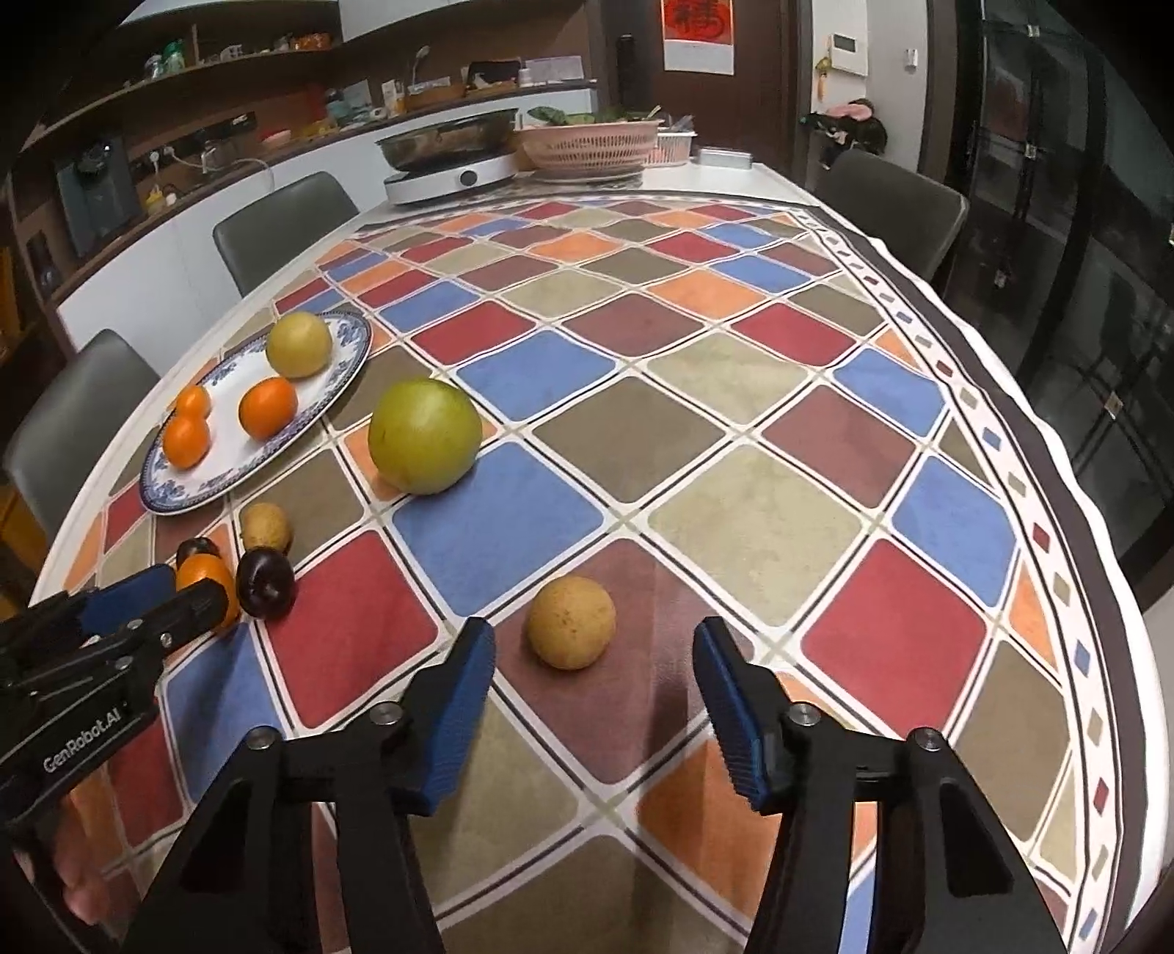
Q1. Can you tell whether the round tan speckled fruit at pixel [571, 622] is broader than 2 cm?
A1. Yes

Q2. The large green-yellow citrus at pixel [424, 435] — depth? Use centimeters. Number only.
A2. 16.2

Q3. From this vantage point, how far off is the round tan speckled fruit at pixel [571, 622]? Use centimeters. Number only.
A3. 12.8

